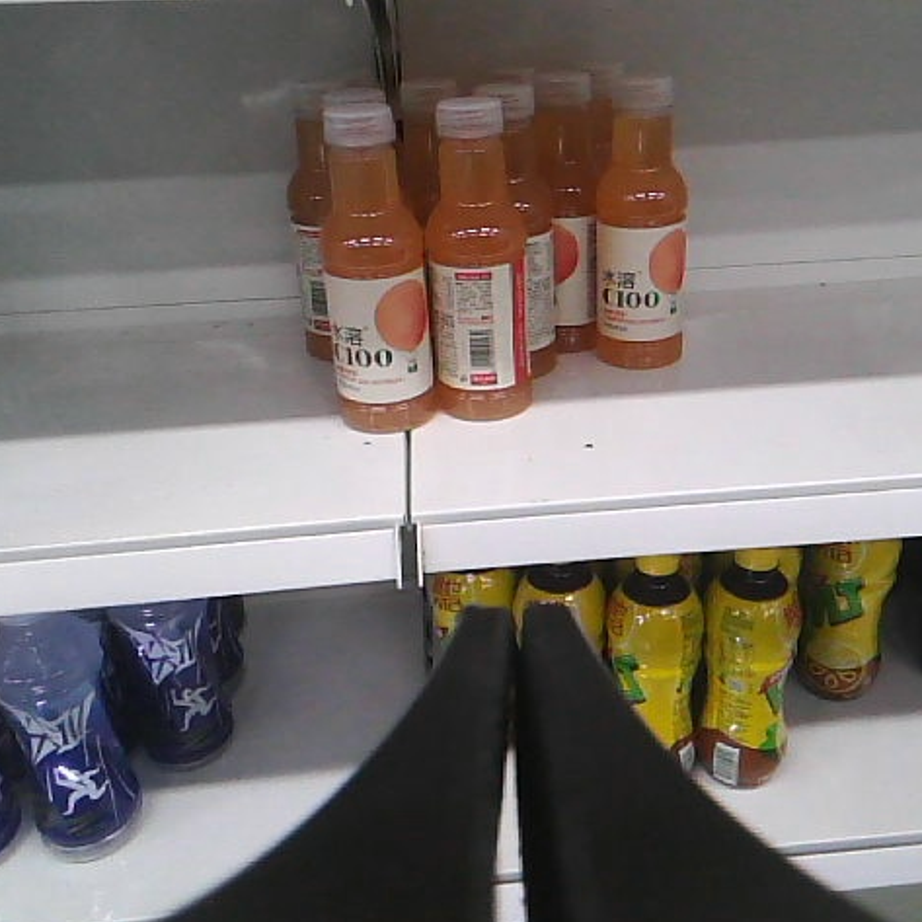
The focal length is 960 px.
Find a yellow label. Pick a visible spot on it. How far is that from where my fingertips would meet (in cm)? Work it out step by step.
Where the fingertips would meet: at (517, 676), depth ≈ 12.0 cm
Yellow label: at (749, 636), depth ≈ 66.5 cm
Forward = object depth - fingertip depth = 66.5 - 12.0 = 54.5 cm
Right of the fingertips ≈ 16.0 cm
Down from the fingertips ≈ 10.8 cm
Straight-line distance = sqrt(forward^2 + right^2 + down^2) = sqrt(54.5^2 + 16.0^2 + 10.8^2) = 57.8 cm
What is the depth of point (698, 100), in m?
0.783
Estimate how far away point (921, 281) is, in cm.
84.8
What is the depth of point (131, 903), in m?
0.662
